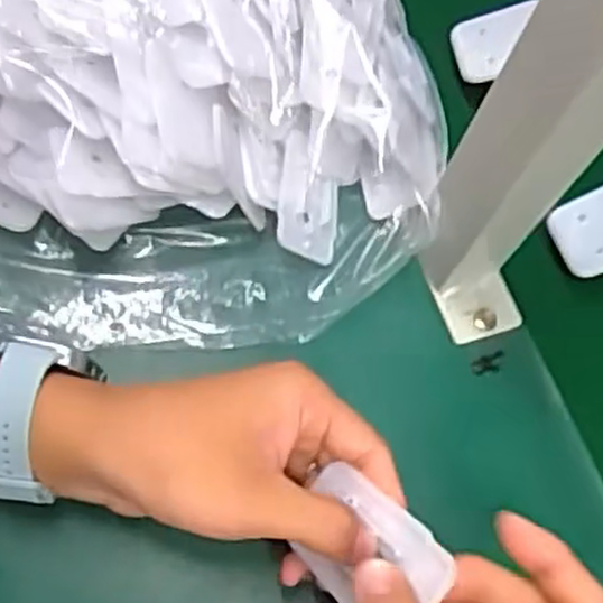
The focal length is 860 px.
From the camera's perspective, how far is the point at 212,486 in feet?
1.096

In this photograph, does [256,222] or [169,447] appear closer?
[169,447]

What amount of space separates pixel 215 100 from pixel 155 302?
0.109 m

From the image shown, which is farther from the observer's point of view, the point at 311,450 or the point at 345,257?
the point at 345,257

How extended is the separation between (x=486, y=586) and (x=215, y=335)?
0.180m

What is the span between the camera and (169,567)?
41.9cm

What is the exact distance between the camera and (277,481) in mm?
338

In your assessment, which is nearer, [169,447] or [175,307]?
[169,447]

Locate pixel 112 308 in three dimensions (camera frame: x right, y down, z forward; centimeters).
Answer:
(-9.8, 0.4, 44.3)

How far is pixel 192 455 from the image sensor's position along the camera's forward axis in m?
0.338

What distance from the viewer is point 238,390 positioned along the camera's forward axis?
355 millimetres

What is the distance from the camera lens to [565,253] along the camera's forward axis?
0.472 meters

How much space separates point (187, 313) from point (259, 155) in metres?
0.092

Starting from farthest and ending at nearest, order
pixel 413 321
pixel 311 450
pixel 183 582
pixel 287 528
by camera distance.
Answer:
pixel 413 321 → pixel 183 582 → pixel 311 450 → pixel 287 528

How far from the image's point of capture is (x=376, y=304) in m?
0.457

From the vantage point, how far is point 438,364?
0.454 metres

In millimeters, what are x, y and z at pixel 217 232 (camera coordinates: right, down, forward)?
(-46, -38, 467)

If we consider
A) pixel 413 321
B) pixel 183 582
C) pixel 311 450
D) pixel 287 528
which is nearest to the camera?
pixel 287 528

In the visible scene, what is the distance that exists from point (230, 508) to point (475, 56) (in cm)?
31.7

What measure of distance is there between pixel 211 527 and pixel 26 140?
22.2cm

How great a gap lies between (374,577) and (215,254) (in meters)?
0.206

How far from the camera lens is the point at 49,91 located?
16.52 inches

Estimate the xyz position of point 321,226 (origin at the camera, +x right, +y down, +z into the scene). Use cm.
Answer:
(1.0, -4.0, 46.3)
